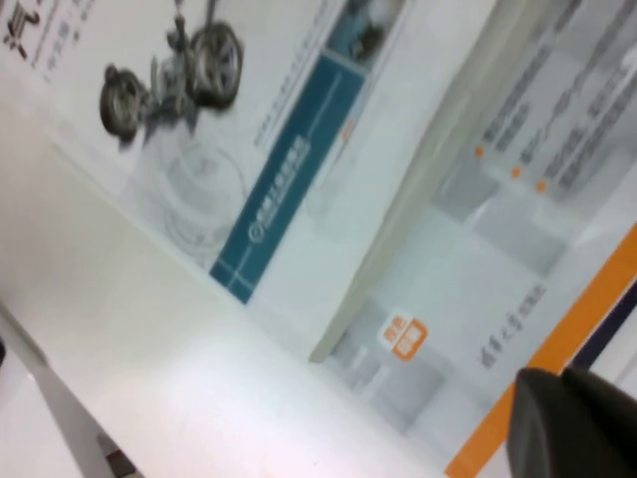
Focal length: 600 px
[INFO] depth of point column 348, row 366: 22.3 cm
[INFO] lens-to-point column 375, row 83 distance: 21.0 cm
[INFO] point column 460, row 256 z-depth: 19.8 cm
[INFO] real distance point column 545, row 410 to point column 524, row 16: 13.3 cm
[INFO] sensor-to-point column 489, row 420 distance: 19.6 cm
